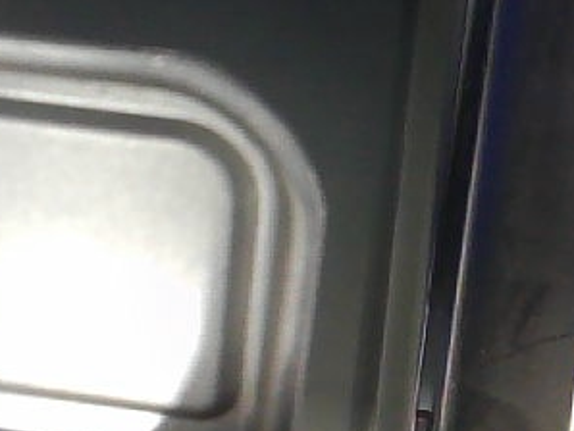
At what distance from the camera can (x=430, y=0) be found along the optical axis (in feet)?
0.942

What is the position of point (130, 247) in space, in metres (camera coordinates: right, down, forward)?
(-0.020, 0.004, 0.119)

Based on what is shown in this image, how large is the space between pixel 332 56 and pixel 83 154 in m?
0.188

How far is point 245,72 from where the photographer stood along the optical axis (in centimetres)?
29.0

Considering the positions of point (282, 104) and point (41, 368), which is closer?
point (41, 368)

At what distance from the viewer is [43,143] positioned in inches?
4.74

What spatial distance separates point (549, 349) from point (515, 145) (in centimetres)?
5.8

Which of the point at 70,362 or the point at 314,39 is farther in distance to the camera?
the point at 314,39

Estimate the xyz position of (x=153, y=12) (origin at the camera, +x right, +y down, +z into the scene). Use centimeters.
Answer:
(-4.1, -6.2, 29.4)

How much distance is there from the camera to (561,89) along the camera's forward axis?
0.268 metres

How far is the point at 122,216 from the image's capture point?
0.120m

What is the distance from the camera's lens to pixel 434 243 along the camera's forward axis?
0.261 metres

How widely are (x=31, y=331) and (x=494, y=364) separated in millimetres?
172

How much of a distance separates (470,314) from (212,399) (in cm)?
16.3

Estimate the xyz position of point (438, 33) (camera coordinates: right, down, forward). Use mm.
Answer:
(43, -52, 279)

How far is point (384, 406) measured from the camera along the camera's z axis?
26.5 centimetres

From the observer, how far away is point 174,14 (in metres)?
0.296

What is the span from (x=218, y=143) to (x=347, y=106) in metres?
0.185

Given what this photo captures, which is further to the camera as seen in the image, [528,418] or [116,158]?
[528,418]

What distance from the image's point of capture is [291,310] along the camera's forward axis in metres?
0.116

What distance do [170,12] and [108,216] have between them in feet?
0.615
